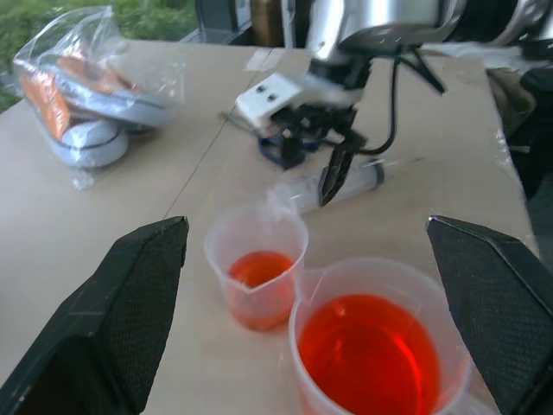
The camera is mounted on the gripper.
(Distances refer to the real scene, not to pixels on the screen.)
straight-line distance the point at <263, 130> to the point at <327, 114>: 61 millimetres
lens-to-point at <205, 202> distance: 399 millimetres
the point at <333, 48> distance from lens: 281 millimetres
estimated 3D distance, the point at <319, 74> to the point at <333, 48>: 25 millimetres
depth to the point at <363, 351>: 257 millimetres
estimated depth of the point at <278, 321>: 284 millimetres
